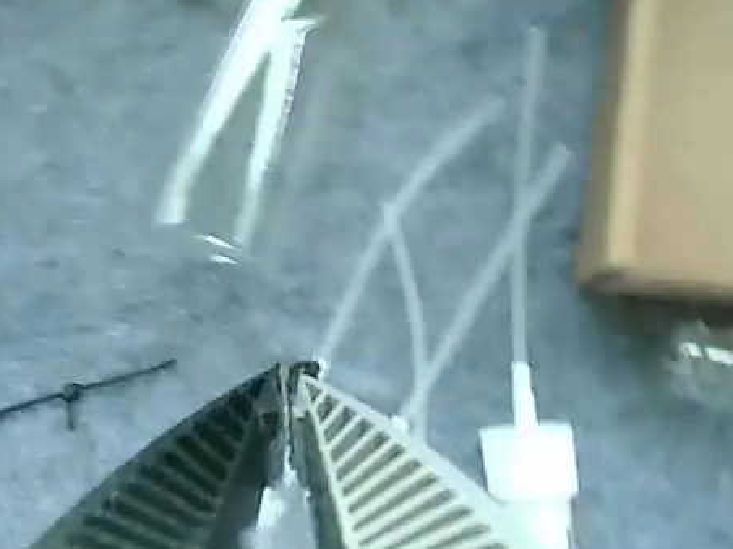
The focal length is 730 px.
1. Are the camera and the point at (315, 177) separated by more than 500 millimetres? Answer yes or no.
no
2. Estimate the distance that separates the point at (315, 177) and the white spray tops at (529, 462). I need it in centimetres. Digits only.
9.7
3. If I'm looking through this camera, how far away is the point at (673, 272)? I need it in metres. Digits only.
0.164
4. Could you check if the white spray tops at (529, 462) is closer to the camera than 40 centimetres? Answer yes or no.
yes
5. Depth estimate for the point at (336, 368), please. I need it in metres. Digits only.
0.204
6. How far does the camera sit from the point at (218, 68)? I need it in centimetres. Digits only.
22.1
